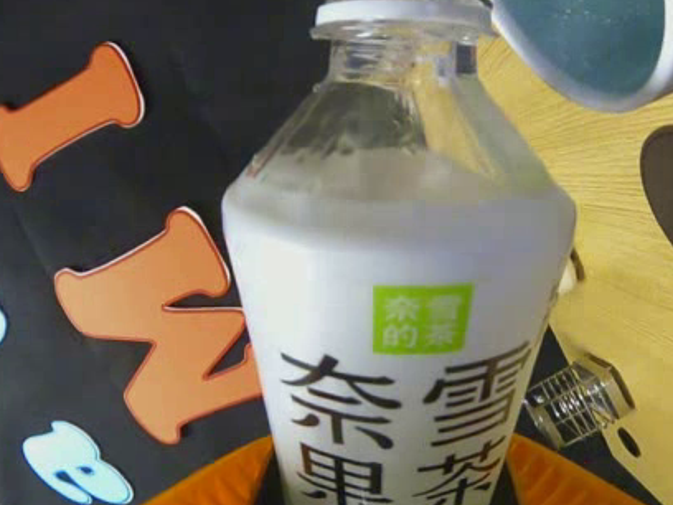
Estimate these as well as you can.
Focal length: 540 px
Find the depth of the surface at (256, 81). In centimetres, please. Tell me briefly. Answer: Looks like 75.0 cm.
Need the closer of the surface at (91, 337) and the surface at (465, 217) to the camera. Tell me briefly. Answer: Going with the surface at (465, 217).
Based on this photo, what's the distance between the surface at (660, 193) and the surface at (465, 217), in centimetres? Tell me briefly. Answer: The distance is about 30.5 cm.
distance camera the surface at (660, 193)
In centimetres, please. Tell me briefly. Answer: Close to 30.7 cm.
